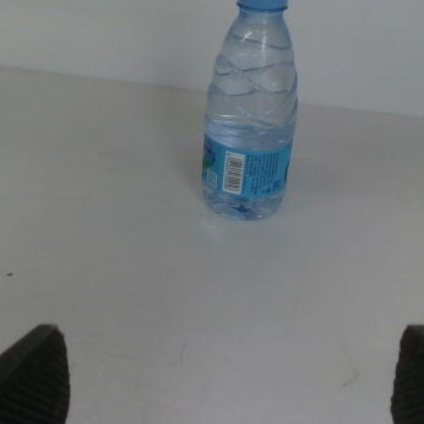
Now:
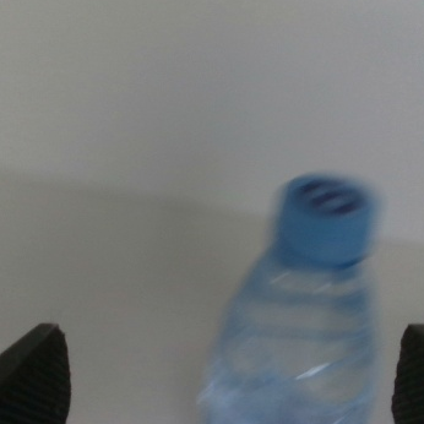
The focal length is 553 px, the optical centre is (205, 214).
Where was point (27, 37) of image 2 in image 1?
out of view
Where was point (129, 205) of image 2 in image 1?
[135, 85]
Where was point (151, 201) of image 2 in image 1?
[151, 83]
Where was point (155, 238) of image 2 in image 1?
[157, 102]
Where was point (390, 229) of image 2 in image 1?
[321, 94]
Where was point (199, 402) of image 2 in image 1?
[196, 172]
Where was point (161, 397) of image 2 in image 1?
[172, 171]
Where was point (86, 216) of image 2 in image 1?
[105, 91]
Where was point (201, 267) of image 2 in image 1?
[191, 117]
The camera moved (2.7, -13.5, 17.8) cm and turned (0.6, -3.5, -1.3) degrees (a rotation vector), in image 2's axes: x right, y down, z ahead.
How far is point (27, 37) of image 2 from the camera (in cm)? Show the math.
In image 1: out of view, so can't triangulate
Depth by eye ≈ 40.8 cm
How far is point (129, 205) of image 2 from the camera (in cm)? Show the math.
In image 1: (135, 85)
Lens distortion: small
With the camera's turn undone = (135, 85) rotated by (-0.6, 3.5, 1.3) degrees = (172, 91)
Parallax in y = 91 - 205 = -114 px
Pixels from centre = 91 - 214 = -123 px
Depth = (focal length * move down - pixels from centre * move ahead) / parallax = (553 * (-13.5) - (-123) * 17.8) / (-114) = (-7465.5 - (-2189.4)) / (-114) = -5276.1 / (-114) = 46.3 cm
